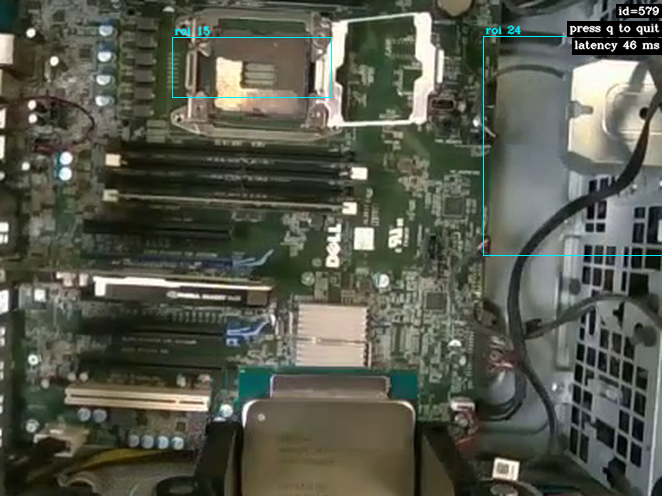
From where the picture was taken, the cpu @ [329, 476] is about 15.5 centimetres away.
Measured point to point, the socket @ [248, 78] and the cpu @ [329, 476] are 27.4 centimetres apart.
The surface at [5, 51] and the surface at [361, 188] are 21.8 centimetres apart.
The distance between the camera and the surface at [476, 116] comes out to 38.7 centimetres.
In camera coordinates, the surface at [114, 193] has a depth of 35.0 centimetres.
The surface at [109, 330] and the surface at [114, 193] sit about 8.5 centimetres from each other.
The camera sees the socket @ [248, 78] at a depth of 37.3 centimetres.
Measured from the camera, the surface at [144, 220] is 36.9 centimetres away.
